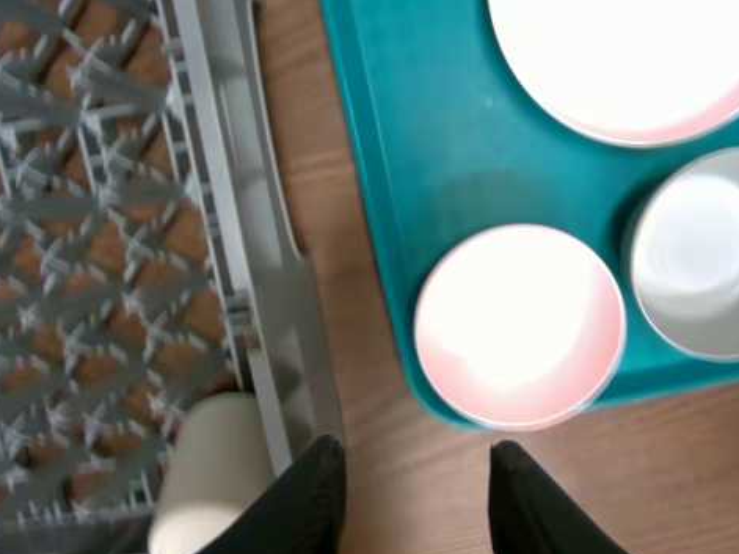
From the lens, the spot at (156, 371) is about 0.344 m away.
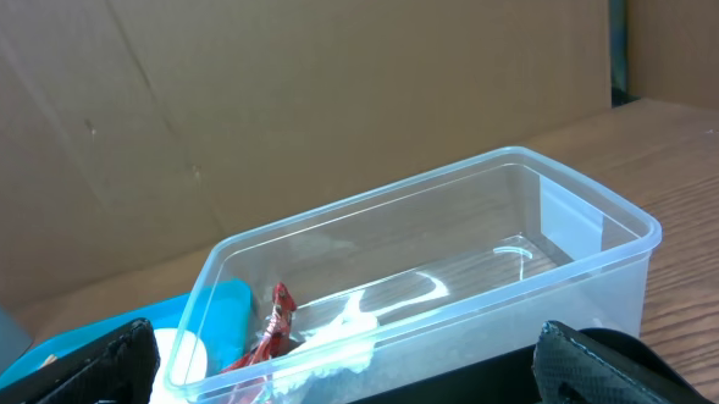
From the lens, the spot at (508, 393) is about 0.259 m away.
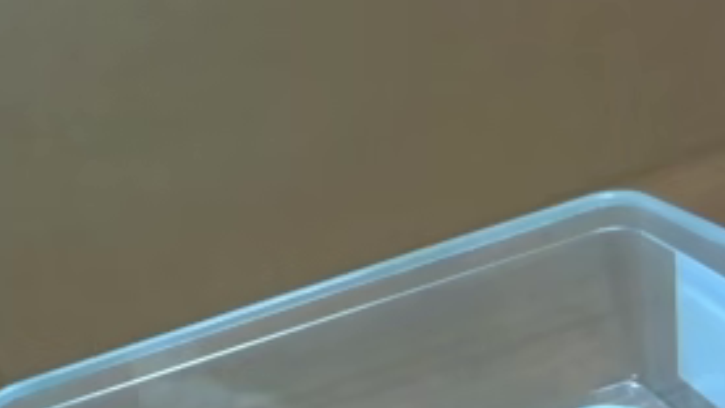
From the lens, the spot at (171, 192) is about 0.598 m away.
